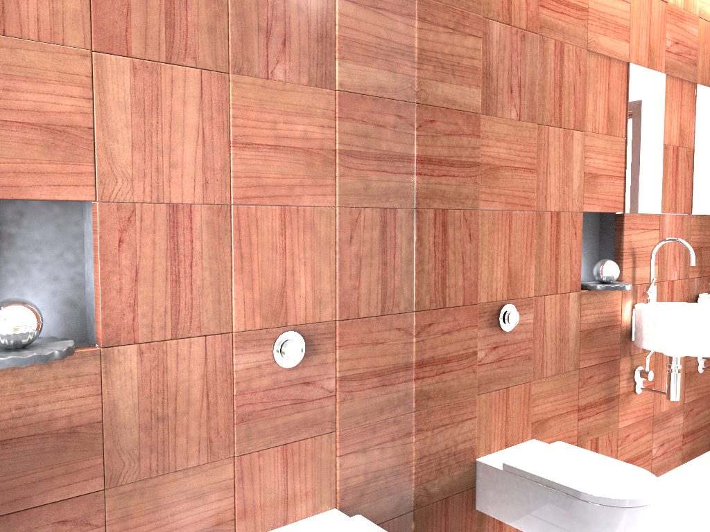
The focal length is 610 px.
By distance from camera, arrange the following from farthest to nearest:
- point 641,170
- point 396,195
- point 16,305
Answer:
point 396,195 → point 641,170 → point 16,305

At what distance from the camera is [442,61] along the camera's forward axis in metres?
1.77

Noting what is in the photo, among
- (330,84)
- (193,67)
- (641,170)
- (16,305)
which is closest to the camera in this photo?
(16,305)

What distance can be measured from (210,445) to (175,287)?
0.40 metres

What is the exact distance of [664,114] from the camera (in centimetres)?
128

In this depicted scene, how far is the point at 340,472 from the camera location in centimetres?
176

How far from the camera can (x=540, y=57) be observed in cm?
151

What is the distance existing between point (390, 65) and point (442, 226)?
49 centimetres

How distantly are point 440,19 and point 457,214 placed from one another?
564 mm

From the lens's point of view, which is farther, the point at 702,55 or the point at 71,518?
the point at 71,518

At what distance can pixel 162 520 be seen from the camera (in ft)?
4.75

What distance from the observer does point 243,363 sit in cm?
155

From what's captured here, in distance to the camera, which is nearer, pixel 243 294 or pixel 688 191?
pixel 688 191

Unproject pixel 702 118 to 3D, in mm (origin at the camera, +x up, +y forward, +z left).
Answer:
(293, 1222, -689)

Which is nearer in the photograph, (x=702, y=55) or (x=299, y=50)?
(x=702, y=55)

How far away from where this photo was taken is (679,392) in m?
1.28

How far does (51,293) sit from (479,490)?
4.02ft

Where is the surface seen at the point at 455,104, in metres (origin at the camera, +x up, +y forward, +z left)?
(0.45, 1.73, -0.28)

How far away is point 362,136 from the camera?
1.74 meters

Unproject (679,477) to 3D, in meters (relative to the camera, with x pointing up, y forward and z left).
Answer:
(-0.44, 1.28, -0.68)

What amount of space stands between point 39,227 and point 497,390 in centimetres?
120

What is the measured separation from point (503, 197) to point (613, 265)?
353 mm

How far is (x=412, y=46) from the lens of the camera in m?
1.84
